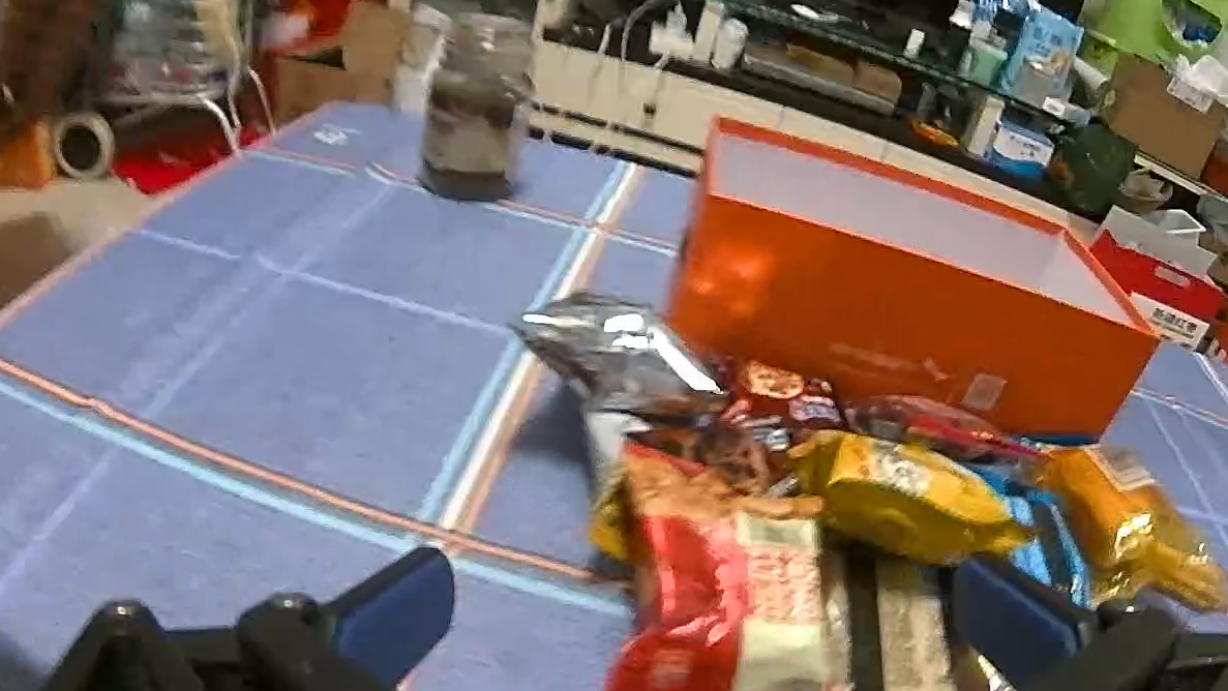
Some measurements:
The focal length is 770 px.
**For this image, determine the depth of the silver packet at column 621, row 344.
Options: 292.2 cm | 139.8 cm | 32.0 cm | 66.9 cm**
32.0 cm

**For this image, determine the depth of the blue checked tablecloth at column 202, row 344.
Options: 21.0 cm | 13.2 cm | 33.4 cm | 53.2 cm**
33.4 cm

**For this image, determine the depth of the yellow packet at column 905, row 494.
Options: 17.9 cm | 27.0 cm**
27.0 cm

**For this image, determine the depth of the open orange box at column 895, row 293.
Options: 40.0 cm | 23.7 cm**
40.0 cm

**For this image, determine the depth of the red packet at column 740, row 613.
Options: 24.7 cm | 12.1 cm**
24.7 cm

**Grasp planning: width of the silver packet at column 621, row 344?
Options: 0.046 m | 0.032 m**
0.046 m

